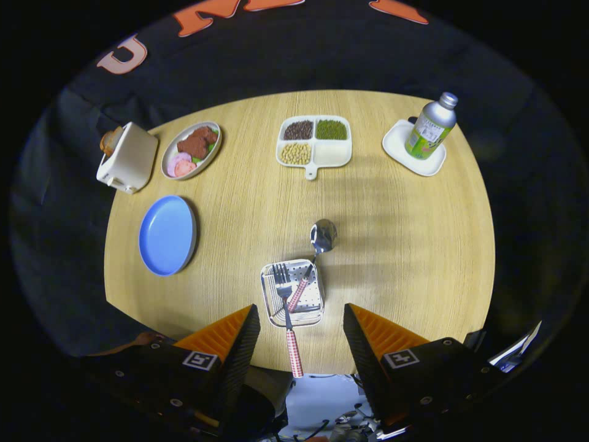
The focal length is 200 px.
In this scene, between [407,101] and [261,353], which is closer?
[261,353]

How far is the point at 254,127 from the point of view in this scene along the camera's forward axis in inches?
18.04

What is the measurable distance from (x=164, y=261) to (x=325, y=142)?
0.49 m

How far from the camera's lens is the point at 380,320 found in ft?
0.35

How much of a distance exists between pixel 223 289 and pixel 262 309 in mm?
93

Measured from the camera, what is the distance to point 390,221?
0.33 meters

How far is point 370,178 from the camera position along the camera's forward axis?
0.36m

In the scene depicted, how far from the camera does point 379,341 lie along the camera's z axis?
8.2 cm

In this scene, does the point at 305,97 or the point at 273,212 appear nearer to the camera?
the point at 273,212

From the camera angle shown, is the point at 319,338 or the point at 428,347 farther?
the point at 319,338

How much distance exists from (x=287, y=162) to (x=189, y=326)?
1.585 feet

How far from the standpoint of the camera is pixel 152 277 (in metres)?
0.42

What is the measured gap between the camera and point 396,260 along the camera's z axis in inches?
12.17

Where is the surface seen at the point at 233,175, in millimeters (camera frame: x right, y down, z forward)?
(-138, -119, 430)

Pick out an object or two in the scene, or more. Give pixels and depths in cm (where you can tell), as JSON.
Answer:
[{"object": "blue plate", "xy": [167, 235], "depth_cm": 42.3}, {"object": "wire cutlery holder", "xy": [292, 293]}, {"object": "spoon", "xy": [318, 244]}]

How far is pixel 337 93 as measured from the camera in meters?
0.44

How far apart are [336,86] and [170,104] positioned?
2.274 ft

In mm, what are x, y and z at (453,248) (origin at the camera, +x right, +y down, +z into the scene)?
(295, 56, 287)
